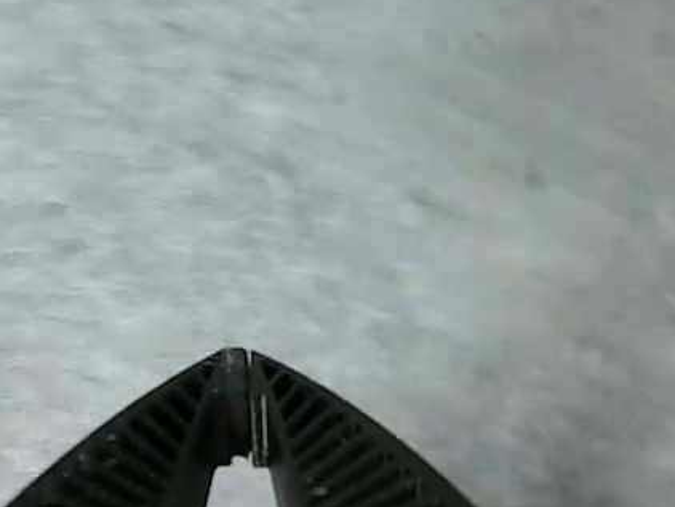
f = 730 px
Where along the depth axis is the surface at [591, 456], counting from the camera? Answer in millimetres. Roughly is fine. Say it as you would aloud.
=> Two hundred sixty-three millimetres
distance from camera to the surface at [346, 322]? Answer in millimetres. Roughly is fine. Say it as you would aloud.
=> Two hundred forty-eight millimetres
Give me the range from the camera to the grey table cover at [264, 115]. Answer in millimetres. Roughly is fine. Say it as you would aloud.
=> Two hundred thirty-five millimetres
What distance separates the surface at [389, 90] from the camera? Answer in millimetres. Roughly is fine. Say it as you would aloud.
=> Two hundred thirty-seven millimetres
